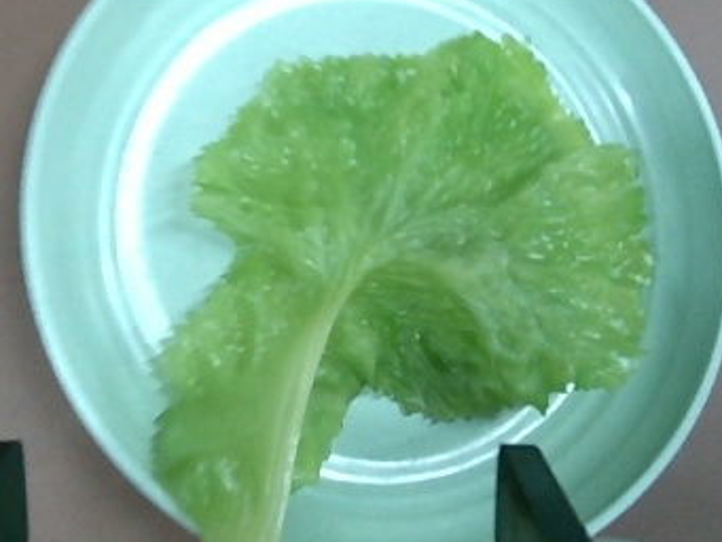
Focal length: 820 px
gripper needs to back off from the lettuce at <443, 257> — up or down in the frame?
down
Does shifting the gripper leftward increase its distance from the lettuce at <443, 257>?
yes
